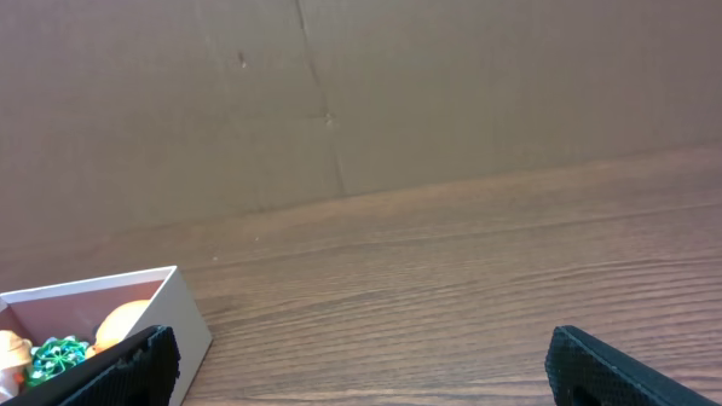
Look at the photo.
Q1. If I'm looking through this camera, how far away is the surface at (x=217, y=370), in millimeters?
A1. approximately 356 mm

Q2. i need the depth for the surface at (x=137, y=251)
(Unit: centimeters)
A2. approximately 62.6 cm

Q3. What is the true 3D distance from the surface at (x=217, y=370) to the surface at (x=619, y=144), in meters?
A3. approximately 0.606 m

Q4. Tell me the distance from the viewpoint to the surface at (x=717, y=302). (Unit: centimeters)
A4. approximately 31.2 cm

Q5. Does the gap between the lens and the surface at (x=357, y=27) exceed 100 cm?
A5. no

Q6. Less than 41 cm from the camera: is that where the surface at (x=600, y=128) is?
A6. no

